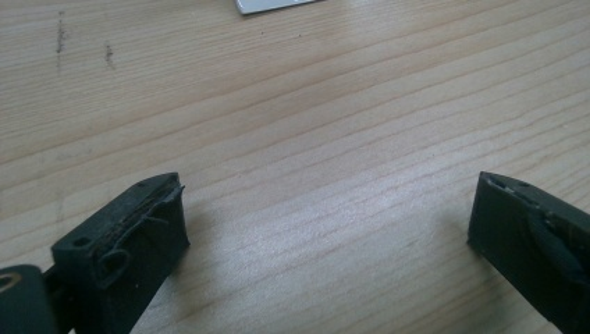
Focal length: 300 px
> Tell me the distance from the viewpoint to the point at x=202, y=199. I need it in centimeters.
10.7 centimeters
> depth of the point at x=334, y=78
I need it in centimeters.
12.9 centimeters
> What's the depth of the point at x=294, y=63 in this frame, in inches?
5.2 inches
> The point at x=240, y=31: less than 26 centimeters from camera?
Yes
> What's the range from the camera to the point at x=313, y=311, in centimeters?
9.1 centimeters
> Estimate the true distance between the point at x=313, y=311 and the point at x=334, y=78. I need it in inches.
3.6 inches
